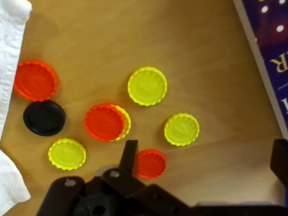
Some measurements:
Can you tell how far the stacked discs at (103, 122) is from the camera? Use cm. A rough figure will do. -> Estimated at 20 cm.
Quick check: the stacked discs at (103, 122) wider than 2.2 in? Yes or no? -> no
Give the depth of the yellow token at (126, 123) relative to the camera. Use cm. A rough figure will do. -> Somewhere near 21 cm.
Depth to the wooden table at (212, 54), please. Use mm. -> Approximately 197 mm.
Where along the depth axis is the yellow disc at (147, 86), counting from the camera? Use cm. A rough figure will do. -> The depth is 20 cm.
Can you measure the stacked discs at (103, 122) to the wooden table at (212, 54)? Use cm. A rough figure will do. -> About 10 cm, straight-line.
